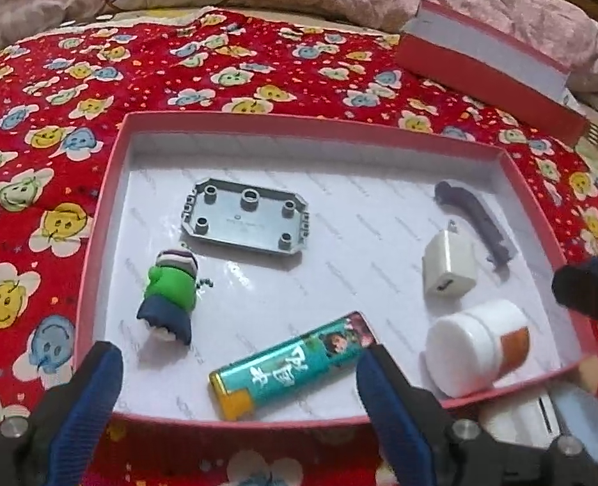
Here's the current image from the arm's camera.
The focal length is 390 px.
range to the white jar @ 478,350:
16.0 cm
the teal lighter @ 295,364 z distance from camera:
16.7 cm
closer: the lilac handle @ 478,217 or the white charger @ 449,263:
the white charger
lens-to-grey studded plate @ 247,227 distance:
21.4 cm
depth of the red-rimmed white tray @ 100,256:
16.6 cm
